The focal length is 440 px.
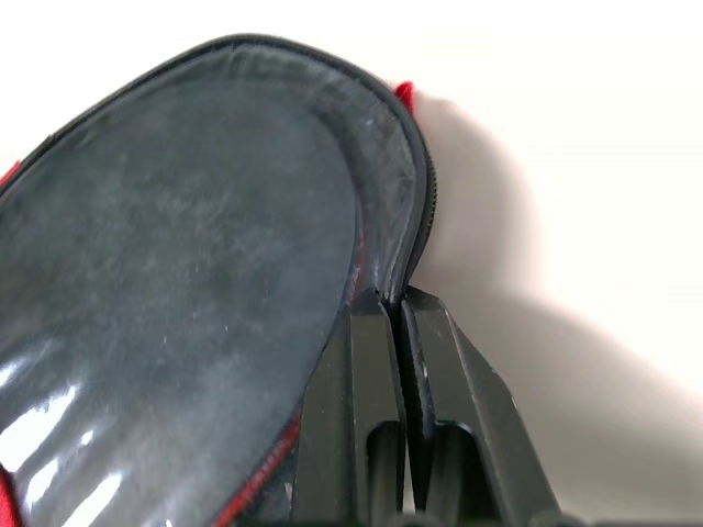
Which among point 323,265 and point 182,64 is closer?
point 323,265

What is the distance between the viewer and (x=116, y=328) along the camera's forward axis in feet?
0.44

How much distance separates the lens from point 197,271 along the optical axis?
130mm

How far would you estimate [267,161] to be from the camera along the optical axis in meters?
0.14

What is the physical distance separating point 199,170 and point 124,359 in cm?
6.6

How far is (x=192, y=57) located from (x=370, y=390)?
16.0 centimetres

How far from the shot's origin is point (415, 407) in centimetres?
6.7

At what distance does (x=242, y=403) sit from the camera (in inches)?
4.15

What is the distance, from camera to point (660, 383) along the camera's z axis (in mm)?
90

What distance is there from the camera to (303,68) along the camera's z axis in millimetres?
141

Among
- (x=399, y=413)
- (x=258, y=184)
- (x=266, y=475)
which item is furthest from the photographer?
(x=258, y=184)

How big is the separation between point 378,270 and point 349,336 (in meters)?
0.03

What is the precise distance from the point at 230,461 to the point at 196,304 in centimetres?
4.5

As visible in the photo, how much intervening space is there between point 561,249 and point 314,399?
0.251ft

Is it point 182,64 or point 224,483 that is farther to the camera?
point 182,64

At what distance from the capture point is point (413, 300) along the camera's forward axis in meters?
0.08

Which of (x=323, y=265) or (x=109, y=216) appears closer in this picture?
(x=323, y=265)

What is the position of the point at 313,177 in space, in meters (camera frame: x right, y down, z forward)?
(-0.009, -0.025, 0.126)

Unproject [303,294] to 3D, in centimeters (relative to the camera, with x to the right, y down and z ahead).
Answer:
(-1.1, 0.8, 11.1)

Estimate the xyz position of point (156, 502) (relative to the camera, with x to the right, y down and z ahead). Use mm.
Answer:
(-45, 57, 102)

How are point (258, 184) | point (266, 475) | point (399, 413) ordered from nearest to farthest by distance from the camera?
point (399, 413), point (266, 475), point (258, 184)

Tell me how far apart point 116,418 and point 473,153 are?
12.7 centimetres

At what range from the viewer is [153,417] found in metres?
0.11
